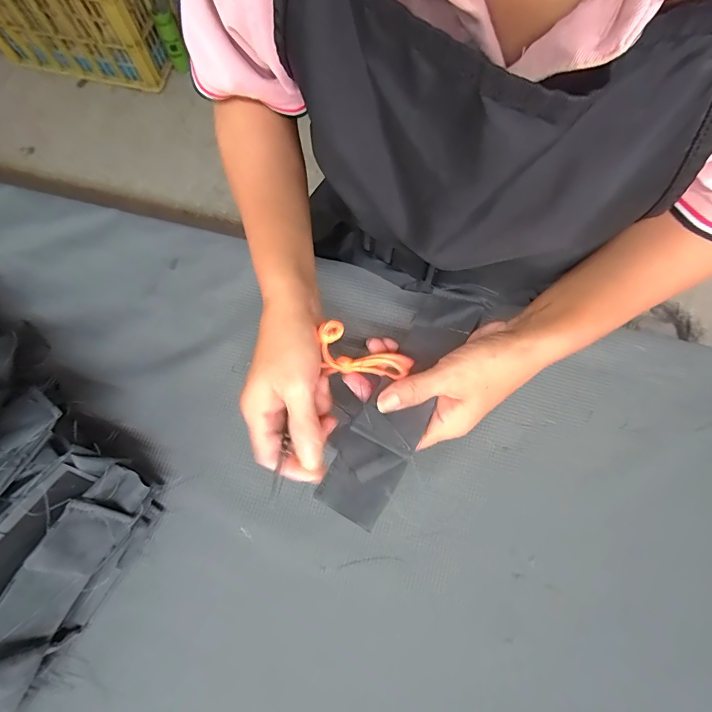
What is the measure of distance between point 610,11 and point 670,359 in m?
0.336

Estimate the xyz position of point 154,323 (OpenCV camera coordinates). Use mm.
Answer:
(-196, -31, 384)

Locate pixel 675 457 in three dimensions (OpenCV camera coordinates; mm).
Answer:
(282, 89, 348)

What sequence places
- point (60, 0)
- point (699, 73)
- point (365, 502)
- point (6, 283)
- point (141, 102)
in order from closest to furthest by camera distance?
point (699, 73), point (365, 502), point (6, 283), point (60, 0), point (141, 102)

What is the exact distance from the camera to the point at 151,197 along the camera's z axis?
1333 mm

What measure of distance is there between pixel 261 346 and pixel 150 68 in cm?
163.3

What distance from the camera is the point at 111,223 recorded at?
0.417m

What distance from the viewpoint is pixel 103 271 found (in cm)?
40.4

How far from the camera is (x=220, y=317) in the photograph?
1.257ft

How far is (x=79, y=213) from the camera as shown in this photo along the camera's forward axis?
42.5 cm

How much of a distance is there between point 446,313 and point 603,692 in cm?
31.3

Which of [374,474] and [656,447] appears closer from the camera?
[374,474]

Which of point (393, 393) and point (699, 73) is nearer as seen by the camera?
point (699, 73)

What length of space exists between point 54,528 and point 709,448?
53.2 cm

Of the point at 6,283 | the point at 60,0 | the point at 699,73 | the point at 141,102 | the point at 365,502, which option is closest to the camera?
the point at 699,73

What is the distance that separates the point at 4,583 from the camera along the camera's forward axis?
27.5 cm

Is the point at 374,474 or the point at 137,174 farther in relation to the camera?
the point at 137,174

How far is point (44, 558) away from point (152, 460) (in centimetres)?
9.1

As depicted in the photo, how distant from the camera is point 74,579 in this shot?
29.7cm

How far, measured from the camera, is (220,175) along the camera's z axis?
4.353 feet

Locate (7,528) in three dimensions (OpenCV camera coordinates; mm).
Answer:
(-236, 117, 268)

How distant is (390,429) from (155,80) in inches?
66.94

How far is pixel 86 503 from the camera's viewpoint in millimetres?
291
